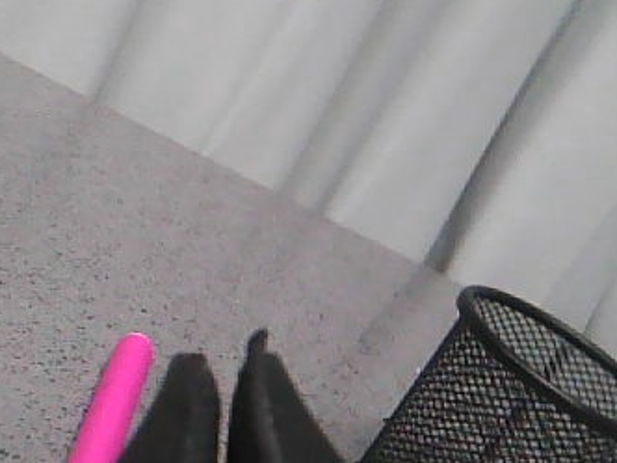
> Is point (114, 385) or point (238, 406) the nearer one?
Point (238, 406).
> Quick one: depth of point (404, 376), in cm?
52.8 cm.
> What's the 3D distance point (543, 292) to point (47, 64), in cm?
42.9 cm.
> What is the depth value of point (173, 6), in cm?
66.0 cm.
